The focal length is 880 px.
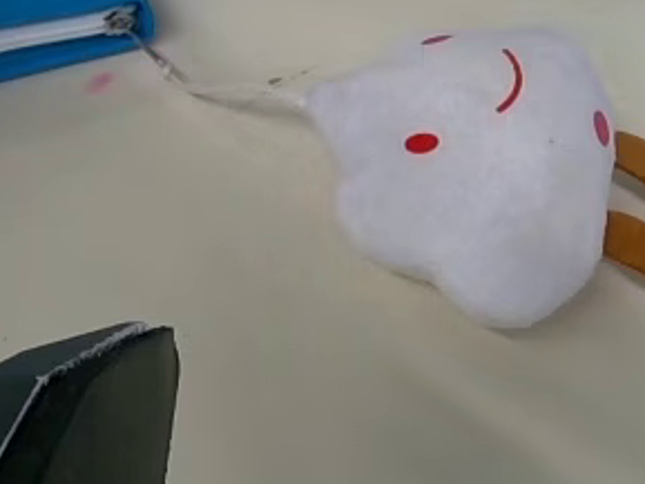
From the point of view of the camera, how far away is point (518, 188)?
0.183m

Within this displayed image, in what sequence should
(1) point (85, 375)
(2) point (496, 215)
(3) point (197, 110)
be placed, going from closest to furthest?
(1) point (85, 375), (2) point (496, 215), (3) point (197, 110)

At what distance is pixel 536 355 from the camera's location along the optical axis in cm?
19.9

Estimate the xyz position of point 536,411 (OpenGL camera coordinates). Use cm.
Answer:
(4.7, -3.7, -18.9)

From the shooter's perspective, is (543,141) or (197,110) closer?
(543,141)

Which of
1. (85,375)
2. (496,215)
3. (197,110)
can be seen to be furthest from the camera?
(197,110)

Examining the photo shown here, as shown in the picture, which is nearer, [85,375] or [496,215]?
[85,375]

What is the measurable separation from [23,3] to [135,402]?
191 millimetres

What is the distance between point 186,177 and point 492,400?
0.098 metres

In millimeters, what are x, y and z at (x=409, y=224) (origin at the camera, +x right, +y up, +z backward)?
(19, 4, -196)

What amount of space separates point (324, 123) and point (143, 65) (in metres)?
0.074

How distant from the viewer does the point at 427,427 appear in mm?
187

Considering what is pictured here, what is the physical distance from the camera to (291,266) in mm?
214

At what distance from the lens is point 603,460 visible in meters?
0.180

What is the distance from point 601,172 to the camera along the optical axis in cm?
18.8

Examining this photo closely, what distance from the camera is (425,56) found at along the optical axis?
0.207 meters

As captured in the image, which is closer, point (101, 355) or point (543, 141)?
point (101, 355)

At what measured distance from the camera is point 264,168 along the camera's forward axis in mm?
234

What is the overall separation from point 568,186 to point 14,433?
141 millimetres

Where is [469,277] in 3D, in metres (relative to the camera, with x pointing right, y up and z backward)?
(0.032, -0.008, -0.189)

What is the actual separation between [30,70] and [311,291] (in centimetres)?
11.0

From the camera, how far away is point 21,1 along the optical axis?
247 mm
